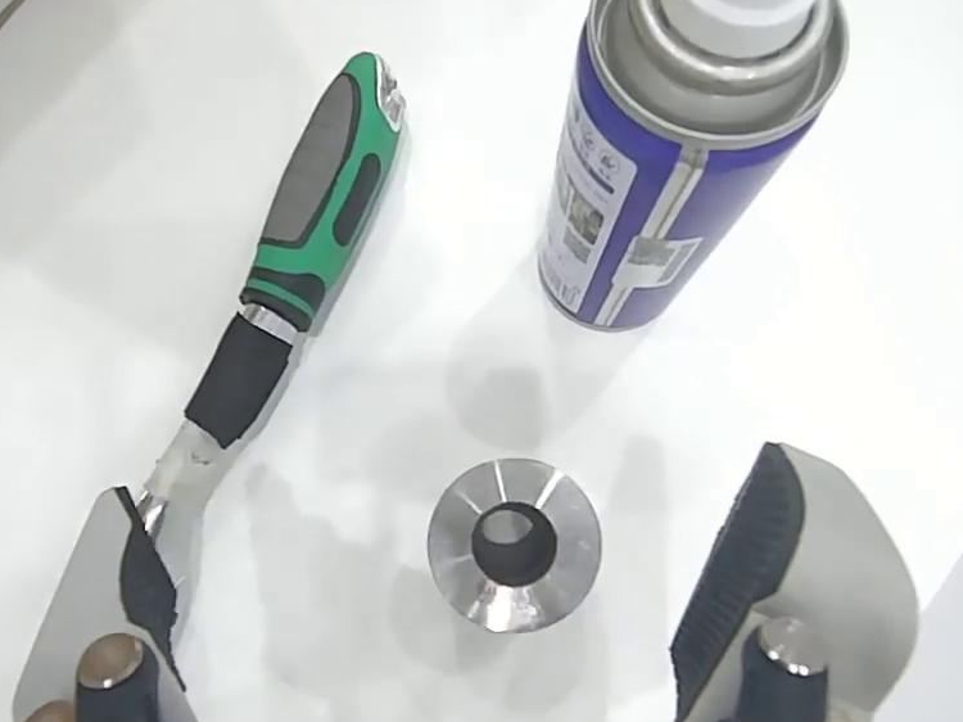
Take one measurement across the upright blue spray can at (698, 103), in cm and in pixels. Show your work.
Real size ≈ 4.2 cm
Edges: (585, 15), (780, 167)
Size in pixels = sqrt((780 - 585)^2 + (167 - 15)^2) = 247 px
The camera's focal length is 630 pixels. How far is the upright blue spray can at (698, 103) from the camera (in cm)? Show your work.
Distance from the camera = focal length * real size / size in pixels = 630 * 4.2 / 247 = 10.7 cm
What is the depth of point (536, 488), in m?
0.135
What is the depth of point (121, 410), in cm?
19.7
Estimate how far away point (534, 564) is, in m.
0.133
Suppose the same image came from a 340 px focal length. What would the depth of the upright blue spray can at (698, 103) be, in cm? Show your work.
Distance from the camera = focal length * real size / size in pixels = 340 * 4.2 / 247 = 5.8 cm
